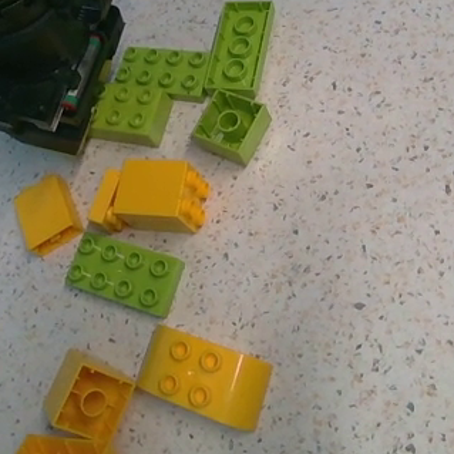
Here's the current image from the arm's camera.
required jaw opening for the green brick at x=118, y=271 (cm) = 3.1
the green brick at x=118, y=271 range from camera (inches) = 12.0
